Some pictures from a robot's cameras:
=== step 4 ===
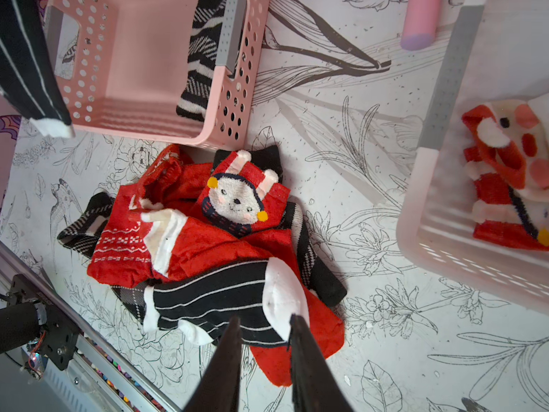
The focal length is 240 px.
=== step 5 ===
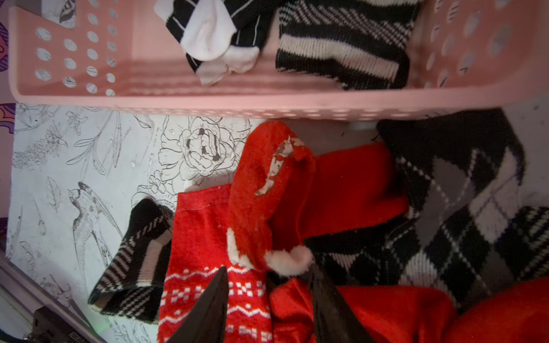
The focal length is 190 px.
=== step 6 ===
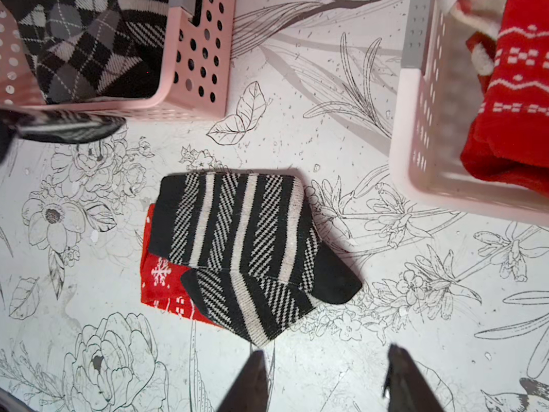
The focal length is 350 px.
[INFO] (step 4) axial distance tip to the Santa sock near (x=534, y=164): 10 cm
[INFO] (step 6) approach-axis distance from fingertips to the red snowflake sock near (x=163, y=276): 17 cm
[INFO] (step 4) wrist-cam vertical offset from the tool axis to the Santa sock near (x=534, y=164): up 3 cm
